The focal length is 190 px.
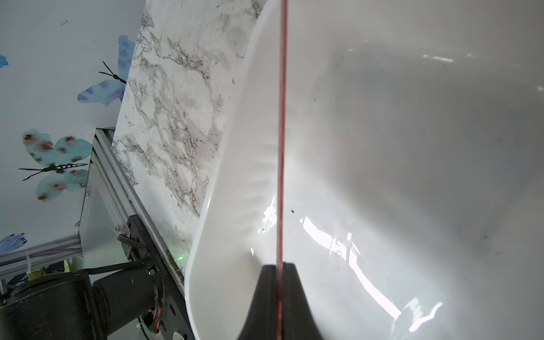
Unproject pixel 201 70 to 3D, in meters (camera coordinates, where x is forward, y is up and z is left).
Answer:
(0.215, 0.103, 0.081)

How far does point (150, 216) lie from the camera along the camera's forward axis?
296 millimetres

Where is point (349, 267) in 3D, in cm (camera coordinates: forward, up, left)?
(13.8, -6.7, -5.5)

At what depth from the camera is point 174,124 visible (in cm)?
24.7

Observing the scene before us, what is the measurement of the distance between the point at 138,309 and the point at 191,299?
0.573 feet

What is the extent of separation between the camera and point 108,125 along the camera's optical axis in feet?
1.288

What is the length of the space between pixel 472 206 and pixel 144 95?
1.220ft

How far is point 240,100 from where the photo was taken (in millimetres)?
105

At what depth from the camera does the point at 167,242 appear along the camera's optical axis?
10.77 inches

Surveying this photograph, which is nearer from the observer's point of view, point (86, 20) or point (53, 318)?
point (53, 318)

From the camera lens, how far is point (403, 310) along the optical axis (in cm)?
12.3

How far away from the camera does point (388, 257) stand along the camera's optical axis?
0.412ft

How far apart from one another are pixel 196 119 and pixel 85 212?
1.385 ft

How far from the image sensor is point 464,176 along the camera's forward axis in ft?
0.344

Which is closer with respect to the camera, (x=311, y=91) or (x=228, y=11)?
(x=311, y=91)

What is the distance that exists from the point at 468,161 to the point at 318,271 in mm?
117

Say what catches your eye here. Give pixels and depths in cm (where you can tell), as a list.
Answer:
- glossy box (235, 176): 12.9 cm
- ruler (281, 147)

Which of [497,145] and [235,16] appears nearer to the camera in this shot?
[497,145]
